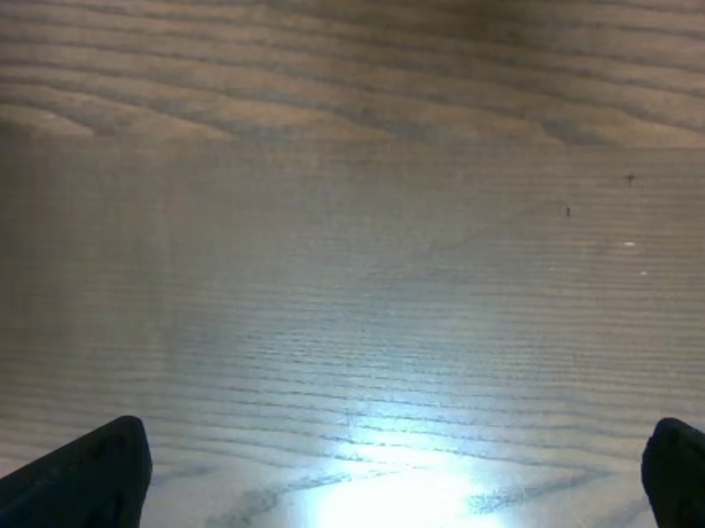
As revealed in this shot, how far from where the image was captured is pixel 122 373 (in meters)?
0.294

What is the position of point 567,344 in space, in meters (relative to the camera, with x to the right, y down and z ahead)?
(0.118, 0.044, 0.276)

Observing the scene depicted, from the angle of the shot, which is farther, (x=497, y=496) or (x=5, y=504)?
(x=497, y=496)

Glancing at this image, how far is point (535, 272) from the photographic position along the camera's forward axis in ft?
0.902

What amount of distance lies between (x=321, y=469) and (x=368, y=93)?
20.5 centimetres

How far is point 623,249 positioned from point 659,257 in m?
0.020

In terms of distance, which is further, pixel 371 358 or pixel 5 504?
pixel 371 358

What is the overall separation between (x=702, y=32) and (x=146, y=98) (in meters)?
0.297

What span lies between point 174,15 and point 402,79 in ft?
0.405

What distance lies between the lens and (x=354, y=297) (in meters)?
0.282

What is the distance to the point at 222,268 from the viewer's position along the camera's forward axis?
0.939 ft

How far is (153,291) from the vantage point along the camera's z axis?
0.950ft

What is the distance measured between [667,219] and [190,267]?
0.259 meters

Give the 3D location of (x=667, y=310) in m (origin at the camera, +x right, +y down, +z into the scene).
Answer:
(0.172, 0.026, 0.272)

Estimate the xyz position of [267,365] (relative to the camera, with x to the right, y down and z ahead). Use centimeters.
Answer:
(-4.6, 5.5, 28.8)

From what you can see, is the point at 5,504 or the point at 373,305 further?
the point at 373,305

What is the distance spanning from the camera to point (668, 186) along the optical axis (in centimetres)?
26.7

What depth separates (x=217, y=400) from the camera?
0.291 metres

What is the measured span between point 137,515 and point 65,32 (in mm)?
273

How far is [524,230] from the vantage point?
27.4 centimetres

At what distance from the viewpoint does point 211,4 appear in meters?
0.277
